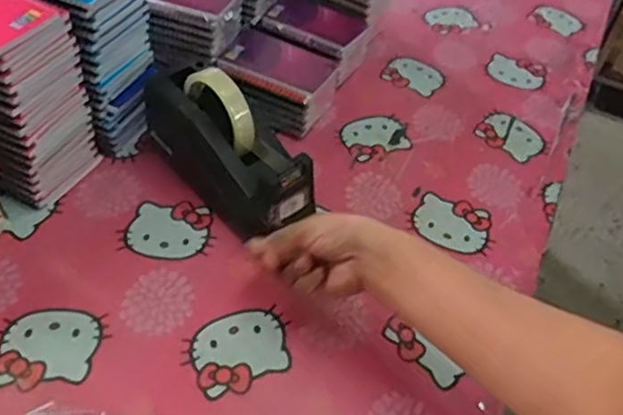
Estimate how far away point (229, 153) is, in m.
0.590
